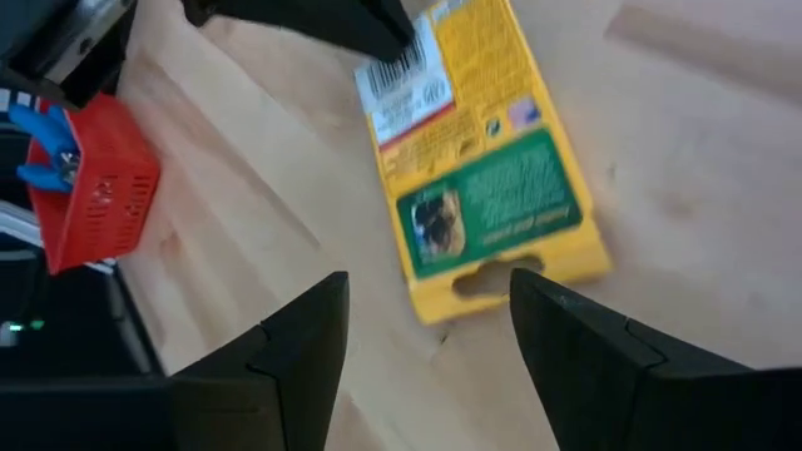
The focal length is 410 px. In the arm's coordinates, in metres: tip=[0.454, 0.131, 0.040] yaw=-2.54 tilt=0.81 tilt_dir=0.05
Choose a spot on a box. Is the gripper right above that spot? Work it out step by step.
Box: at (491, 206)
Going straight down, the gripper lands at: (500, 281)
Error right in the picture ≈ -0.002 m
Error up in the picture ≈ 0.025 m
Picture right, in the arm's axes = (cos(yaw), sin(yaw)) = (cos(-2.54), sin(-2.54)) = (-0.824, -0.566)
Picture up, in the arm's axes = (-sin(yaw), cos(yaw)) = (0.566, -0.824)
Move = error right * picture right + error up * picture up = -0.002 * (-0.824, -0.566) + 0.025 * (0.566, -0.824) = (0.016, -0.019) m
Target = tip + move = (0.454, 0.131) + (0.016, -0.019) = (0.470, 0.112) m
Distance to move = sqrt(0.016^2 + (-0.019)^2) = 0.025 m
Lined up (within 0.02 m)? 0.025 >= 0.02, so no
